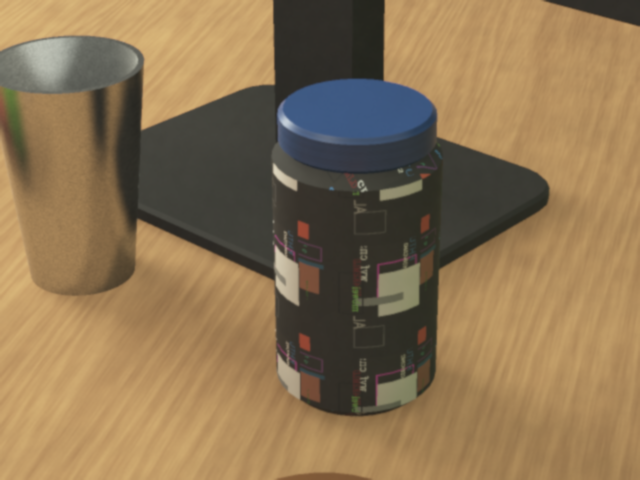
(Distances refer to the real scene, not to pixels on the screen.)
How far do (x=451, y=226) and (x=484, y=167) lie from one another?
72mm

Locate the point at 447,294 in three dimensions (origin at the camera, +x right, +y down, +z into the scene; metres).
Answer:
(0.060, 0.026, 0.736)

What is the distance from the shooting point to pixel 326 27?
0.79m

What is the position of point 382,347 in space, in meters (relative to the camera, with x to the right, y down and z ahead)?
(0.025, 0.043, 0.626)

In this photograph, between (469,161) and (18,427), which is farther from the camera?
(469,161)

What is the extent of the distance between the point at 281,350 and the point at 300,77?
0.696 ft

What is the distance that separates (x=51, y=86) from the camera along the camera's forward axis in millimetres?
745

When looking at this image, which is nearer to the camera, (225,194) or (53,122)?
(53,122)

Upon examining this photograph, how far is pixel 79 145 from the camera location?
693 millimetres

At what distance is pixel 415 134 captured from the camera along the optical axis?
0.59 meters

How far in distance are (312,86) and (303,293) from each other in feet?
0.28

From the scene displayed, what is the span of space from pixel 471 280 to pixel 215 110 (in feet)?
0.75

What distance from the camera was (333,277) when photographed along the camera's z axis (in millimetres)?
611

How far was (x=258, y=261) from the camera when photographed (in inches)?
29.48

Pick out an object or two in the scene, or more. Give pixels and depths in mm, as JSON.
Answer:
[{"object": "jar", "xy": [356, 245], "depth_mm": 603}]

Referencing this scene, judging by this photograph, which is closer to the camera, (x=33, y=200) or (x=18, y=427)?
(x=18, y=427)

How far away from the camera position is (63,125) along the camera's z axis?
68.6 cm

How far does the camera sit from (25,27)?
1.06 metres
